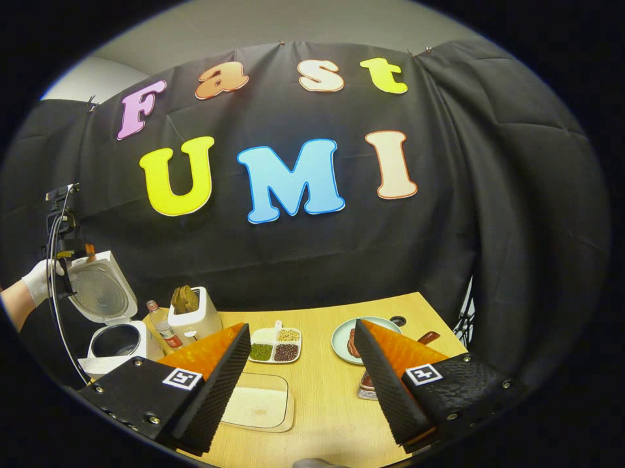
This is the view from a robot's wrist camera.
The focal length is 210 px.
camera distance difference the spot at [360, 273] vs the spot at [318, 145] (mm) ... 113
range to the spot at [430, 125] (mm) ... 694
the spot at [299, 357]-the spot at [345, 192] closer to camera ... spot at [299, 357]
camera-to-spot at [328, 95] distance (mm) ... 642
